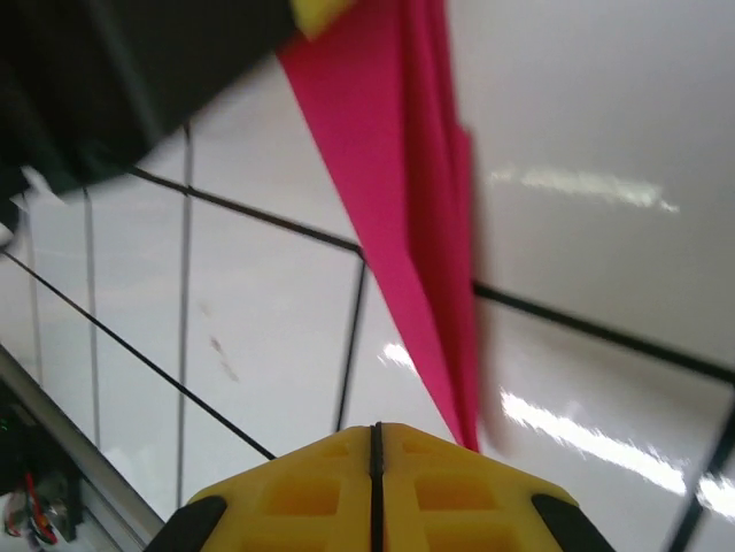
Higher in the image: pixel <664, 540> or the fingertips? the fingertips
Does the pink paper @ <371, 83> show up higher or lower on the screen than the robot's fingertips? higher
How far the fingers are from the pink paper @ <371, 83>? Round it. 10 cm
